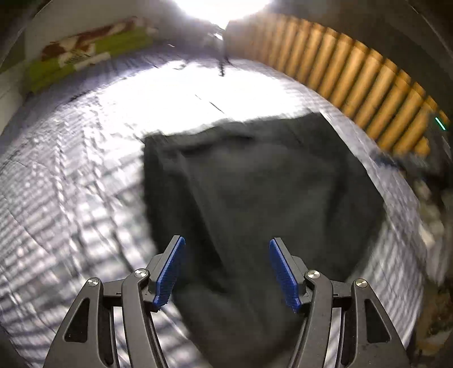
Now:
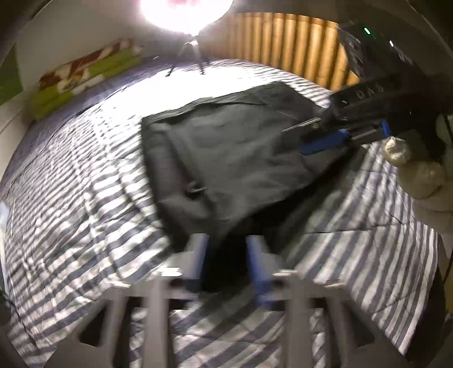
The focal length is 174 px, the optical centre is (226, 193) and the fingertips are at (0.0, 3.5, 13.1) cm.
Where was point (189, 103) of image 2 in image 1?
[211, 128]
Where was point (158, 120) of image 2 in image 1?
[169, 147]
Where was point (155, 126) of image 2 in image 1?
[164, 154]
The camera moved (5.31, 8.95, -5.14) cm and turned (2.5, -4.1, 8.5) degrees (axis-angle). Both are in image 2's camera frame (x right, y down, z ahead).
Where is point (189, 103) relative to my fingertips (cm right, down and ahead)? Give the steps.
In image 1: (211, 128)
Lens distortion: too large to triangulate
Estimated depth ≈ 28.6 cm
Right of the camera ≈ -7.0 cm
Down from the camera ≈ -16.5 cm
From the fingertips = (right, down, depth) − fingertips = (-7.0, -16.5, 28.6) − (0.0, 3.5, 13.1) = (-7.0, -20.0, 15.5) cm
Would the fingertips close on that exact spot? no
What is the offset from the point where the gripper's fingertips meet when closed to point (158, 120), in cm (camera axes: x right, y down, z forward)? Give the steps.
In image 1: (169, 147)
Lens distortion: too large to triangulate
Estimated depth ≈ 25.3 cm
Right of the camera ≈ -11.3 cm
Down from the camera ≈ -11.9 cm
From the fingertips = (right, down, depth) − fingertips = (-11.3, -11.9, 25.3) − (0.0, 3.5, 13.1) = (-11.3, -15.4, 12.2) cm
Would the fingertips close on that exact spot? no
